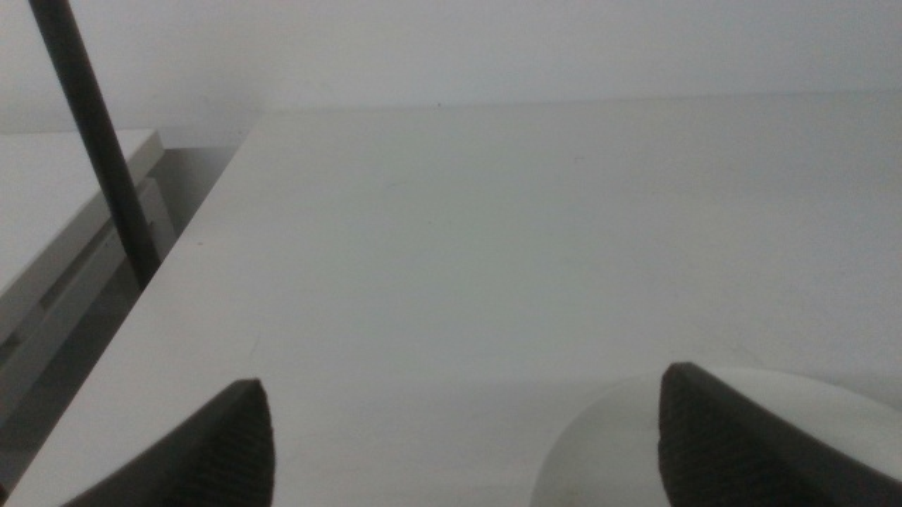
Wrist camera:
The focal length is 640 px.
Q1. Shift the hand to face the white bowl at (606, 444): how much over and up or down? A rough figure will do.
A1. right: 2 in; down: 4 in

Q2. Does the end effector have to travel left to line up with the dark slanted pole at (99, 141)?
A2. yes

